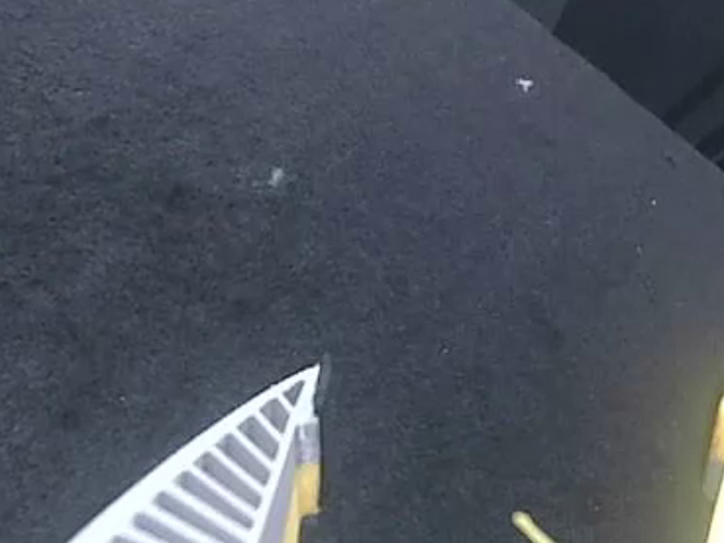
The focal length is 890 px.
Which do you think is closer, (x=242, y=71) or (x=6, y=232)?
(x=6, y=232)

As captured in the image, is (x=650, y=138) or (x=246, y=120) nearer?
(x=246, y=120)

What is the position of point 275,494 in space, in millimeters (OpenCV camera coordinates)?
(-10, 26, 108)

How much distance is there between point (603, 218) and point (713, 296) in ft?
0.172

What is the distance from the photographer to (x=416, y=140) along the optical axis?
31.9 cm

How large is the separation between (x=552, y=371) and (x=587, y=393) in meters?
0.013

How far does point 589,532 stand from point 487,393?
4.7cm

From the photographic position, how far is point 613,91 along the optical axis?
408 millimetres

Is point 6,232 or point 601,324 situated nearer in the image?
point 6,232

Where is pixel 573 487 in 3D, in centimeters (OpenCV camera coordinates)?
(5.9, 6.0, 24.8)

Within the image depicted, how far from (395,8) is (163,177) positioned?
158 mm

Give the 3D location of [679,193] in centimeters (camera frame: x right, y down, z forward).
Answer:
(13.7, -3.4, 37.6)

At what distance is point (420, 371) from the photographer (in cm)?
25.1

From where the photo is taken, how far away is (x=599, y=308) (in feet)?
0.995

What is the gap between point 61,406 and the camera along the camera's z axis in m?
0.201

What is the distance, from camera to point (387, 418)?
0.236m

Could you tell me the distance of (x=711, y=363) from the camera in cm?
31.0

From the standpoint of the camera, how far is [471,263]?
290mm

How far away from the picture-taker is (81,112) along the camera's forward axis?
259 mm

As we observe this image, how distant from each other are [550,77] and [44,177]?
0.767 ft

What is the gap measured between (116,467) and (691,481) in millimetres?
171
